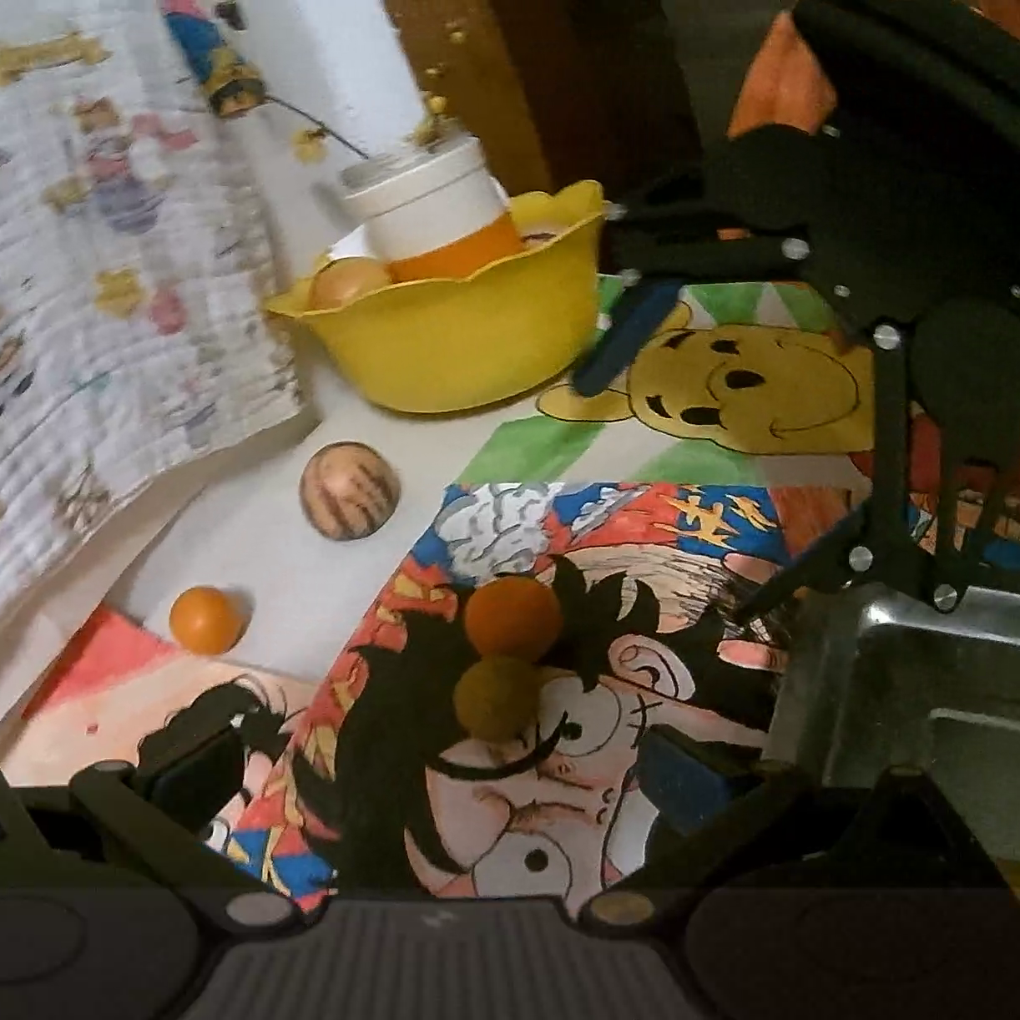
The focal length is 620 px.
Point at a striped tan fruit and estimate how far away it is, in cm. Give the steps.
Position in the image: (349, 493)
Edges: (312, 456), (382, 526)
Size in the image = √((382 − 312)² + (526 − 456)²) = 99 px
Actual size ≈ 5.0 cm
Depth = focal length × actual size ÷ size in the image = 620 × 5.0 ÷ 99 = 31.3 cm
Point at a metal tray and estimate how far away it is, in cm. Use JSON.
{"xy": [935, 669], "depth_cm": 15.4}
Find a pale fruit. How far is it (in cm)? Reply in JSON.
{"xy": [347, 280], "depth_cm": 32.5}
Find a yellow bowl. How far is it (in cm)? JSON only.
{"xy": [459, 351], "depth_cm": 31.5}
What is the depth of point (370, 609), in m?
0.266
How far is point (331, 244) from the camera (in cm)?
41.4
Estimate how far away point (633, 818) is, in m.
0.167
